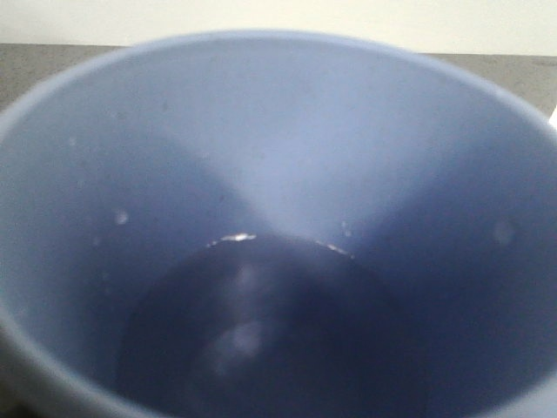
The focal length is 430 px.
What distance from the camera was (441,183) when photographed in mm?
73

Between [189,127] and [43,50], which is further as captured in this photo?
[43,50]

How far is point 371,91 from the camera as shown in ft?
0.259

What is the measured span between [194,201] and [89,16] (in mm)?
312

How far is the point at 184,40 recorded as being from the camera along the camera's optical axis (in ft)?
0.232

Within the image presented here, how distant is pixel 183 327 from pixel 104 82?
0.043m

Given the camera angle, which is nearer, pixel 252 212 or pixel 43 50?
pixel 252 212

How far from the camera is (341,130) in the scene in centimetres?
7.9

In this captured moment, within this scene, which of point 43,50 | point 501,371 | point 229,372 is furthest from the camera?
point 43,50

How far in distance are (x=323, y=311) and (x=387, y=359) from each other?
14 mm

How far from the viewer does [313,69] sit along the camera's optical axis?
0.077 m

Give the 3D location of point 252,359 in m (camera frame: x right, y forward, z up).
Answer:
(-0.004, 0.077, -0.029)

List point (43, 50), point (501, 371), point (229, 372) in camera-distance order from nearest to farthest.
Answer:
point (501, 371)
point (229, 372)
point (43, 50)

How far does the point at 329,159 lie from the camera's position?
0.080 metres

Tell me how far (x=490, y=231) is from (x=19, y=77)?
308mm

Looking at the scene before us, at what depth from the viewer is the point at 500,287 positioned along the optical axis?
0.202ft

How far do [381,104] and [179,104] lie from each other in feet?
0.118

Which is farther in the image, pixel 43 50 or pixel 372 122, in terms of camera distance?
pixel 43 50

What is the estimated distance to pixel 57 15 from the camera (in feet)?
1.060

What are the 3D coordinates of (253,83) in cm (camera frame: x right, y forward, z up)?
(-0.4, 7.3, 2.0)

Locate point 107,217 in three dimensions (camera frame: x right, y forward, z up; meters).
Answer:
(-0.025, 0.064, -0.003)

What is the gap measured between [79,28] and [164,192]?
1.045ft

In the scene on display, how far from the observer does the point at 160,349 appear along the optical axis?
0.074 meters
